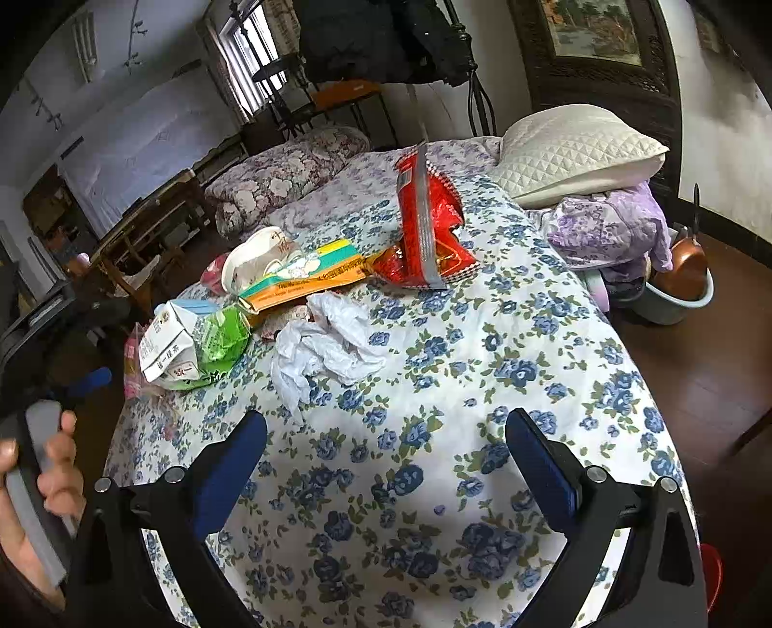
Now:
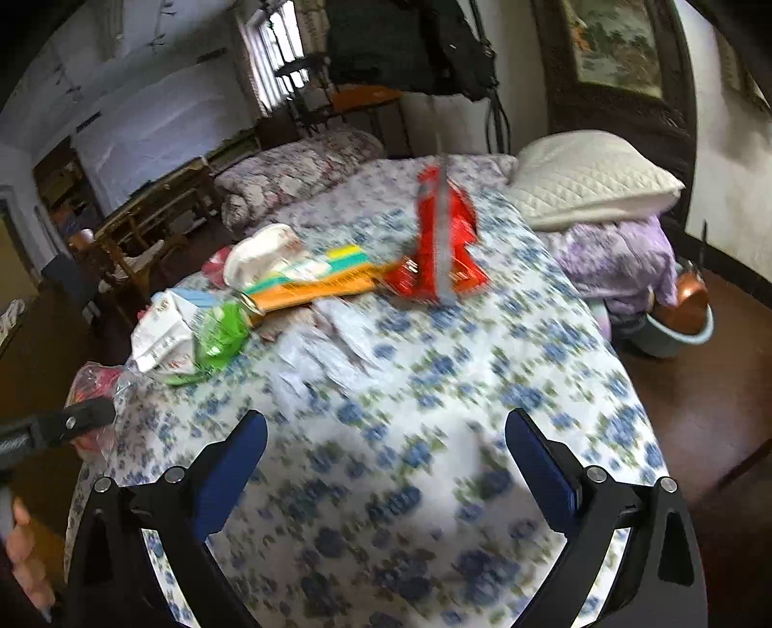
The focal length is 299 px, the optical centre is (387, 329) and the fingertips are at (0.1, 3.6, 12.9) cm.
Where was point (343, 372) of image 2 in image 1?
[340, 361]
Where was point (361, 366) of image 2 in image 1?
[357, 355]
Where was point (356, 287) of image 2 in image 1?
[347, 279]
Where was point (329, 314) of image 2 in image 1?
[322, 307]
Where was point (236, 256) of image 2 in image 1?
[232, 262]
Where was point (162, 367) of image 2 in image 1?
[169, 375]
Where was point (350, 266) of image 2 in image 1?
[340, 260]
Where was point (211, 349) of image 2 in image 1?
[214, 353]
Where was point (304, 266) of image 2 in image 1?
[295, 264]
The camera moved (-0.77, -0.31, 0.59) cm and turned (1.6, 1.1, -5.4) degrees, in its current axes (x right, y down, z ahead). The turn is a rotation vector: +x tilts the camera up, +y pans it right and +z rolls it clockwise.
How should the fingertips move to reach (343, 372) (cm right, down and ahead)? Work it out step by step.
Match in image 1: (340, 361)
Lens distortion: small
Corrected for the turn = (340, 361) rotated by (-1.6, -1.1, 5.4) degrees = (331, 365)
Disparity in x = 331 - 343 = -12 px
Pixels from centre = 331 - 387 = -56 px
Depth = (focal length * move right - pixels from centre * move ahead) / disparity = (299 * (-0.77) - (-56) * 0.59) / (-12) = (-230.23 - (-33.04)) / (-12) = -197.19 / (-12) = 16.4 cm
Right of the camera = (x - centre x) * depth / focal length = (343 - 387) * 16.4 / 299 = -2.4 cm
Down from the camera = (y - centre y) * depth / focal length = (372 - 329) * 16.4 / 299 = 2.4 cm
From the fingertips = (right, down, depth) - fingertips = (-2.4, 2.4, 16.4) - (0.1, 3.6, 12.9) = (-2.5, -1.2, 3.5) cm
If I closed now, would that point be between the fingertips? no
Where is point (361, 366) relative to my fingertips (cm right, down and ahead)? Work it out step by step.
Match in image 1: (357, 355)
Lens distortion: too large to triangulate
Depth by eye: about 16.5 cm
Right of the camera = (x - centre x) * depth / focal length = (361 - 387) * 16.5 / 299 = -1.4 cm
Down from the camera = (y - centre y) * depth / focal length = (366 - 329) * 16.5 / 299 = 2.0 cm
From the fingertips = (right, down, depth) - fingertips = (-1.4, 2.0, 16.5) - (0.1, 3.6, 12.9) = (-1.5, -1.6, 3.6) cm
If I closed now, would that point be between the fingertips? no
